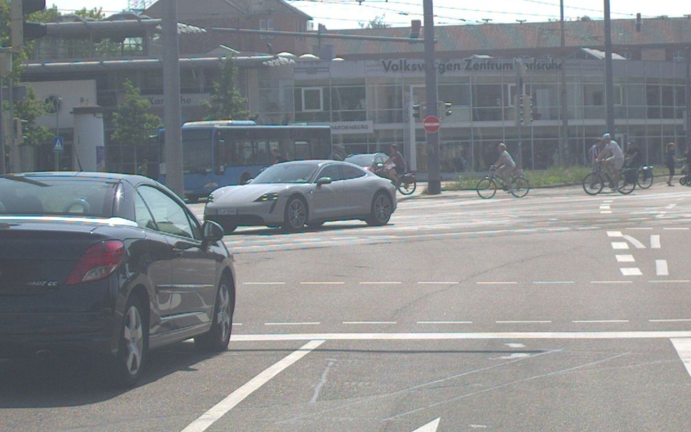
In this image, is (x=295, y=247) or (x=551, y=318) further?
(x=295, y=247)

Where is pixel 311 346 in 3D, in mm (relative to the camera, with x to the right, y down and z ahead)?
(-276, 1034, 15597)

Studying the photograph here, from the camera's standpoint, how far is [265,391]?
1260 cm

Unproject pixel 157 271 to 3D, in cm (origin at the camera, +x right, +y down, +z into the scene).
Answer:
(-119, 35, 1241)

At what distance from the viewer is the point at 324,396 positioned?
40.6 ft

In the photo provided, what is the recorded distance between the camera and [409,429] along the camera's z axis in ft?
35.7

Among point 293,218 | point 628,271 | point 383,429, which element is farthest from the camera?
point 293,218

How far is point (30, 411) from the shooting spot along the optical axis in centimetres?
1176

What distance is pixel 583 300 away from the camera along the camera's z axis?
2057cm

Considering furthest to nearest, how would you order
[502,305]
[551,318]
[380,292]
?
1. [380,292]
2. [502,305]
3. [551,318]

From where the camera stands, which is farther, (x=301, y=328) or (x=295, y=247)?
(x=295, y=247)

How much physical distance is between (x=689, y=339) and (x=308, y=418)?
18.8 ft

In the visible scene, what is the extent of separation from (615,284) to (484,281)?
165 cm

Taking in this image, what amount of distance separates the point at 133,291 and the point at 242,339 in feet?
9.47

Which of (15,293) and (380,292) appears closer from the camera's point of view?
(15,293)

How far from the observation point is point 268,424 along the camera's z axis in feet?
36.5

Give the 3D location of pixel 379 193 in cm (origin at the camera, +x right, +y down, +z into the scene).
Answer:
(70, -45, 4021)

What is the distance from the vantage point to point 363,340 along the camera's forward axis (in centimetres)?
1608

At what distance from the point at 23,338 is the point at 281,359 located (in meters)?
2.95

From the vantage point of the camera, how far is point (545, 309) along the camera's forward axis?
770 inches

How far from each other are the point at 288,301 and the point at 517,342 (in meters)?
5.18

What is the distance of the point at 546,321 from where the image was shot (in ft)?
58.9

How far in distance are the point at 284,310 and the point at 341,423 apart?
8.18m
